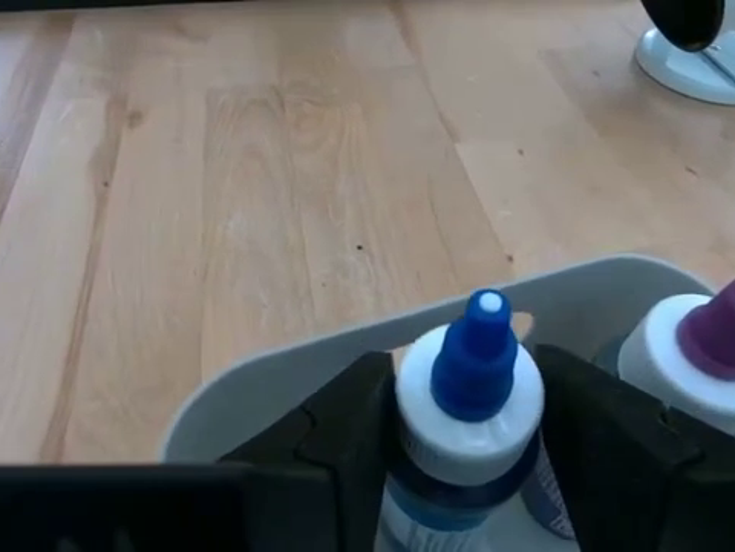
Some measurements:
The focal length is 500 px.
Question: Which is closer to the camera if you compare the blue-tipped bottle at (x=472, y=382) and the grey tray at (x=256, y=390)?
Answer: The blue-tipped bottle.

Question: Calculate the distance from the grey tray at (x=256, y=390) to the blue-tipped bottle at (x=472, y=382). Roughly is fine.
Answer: 5 cm.

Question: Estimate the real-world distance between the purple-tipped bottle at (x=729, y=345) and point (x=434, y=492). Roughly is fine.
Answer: 6 cm.

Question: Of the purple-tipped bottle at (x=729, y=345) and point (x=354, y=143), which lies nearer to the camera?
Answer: The purple-tipped bottle at (x=729, y=345).

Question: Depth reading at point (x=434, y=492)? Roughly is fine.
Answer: 9 cm.

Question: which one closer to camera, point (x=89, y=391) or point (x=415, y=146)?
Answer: Point (x=89, y=391).

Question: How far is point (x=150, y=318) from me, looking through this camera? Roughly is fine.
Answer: 22 cm.

